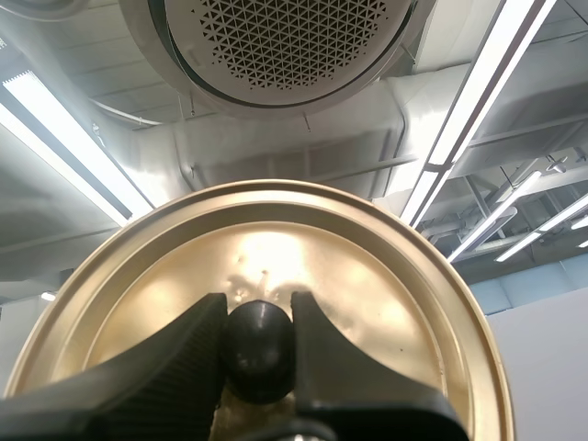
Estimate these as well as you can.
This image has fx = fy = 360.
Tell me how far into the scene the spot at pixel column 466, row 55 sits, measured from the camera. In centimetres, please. 223.5 centimetres.
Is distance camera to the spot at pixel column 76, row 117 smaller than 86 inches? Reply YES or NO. YES.
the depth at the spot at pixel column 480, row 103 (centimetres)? 177.6 centimetres.
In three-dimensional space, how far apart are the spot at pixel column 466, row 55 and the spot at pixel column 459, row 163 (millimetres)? 743 millimetres.
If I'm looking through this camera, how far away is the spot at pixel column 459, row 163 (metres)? 2.613 metres.
